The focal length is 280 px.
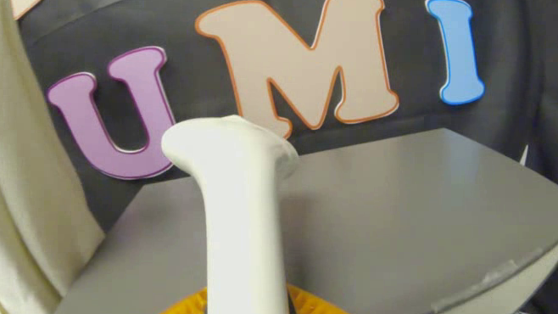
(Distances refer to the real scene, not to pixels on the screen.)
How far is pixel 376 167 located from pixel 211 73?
0.341m

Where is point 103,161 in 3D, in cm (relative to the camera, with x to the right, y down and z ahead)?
(-38.5, 0.6, 52.8)

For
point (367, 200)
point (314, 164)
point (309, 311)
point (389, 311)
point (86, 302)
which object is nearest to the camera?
point (309, 311)

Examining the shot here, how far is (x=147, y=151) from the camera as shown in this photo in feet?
1.732

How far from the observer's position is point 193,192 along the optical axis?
357 mm

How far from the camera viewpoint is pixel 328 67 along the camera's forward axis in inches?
19.47

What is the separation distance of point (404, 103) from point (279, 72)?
27.2cm

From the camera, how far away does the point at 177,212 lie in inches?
12.11

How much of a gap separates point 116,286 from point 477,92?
78.4cm

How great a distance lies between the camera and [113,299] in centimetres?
17.0

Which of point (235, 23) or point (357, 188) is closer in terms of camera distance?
point (357, 188)

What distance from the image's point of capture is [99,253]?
24.0 centimetres

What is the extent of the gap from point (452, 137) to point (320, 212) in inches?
10.35

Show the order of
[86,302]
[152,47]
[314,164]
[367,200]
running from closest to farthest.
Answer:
[86,302] → [367,200] → [314,164] → [152,47]

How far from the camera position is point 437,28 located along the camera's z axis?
477 millimetres

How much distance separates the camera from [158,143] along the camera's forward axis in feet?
1.713

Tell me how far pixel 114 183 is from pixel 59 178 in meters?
0.373

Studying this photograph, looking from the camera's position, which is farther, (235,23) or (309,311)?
(235,23)

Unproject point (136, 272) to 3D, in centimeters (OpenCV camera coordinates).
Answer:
(-12.6, 11.8, 20.5)

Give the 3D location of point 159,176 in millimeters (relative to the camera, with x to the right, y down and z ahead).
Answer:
(-257, 45, 561)

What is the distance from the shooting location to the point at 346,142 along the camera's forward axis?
561mm

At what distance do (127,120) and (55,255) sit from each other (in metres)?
0.373

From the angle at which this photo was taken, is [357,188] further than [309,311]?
Yes
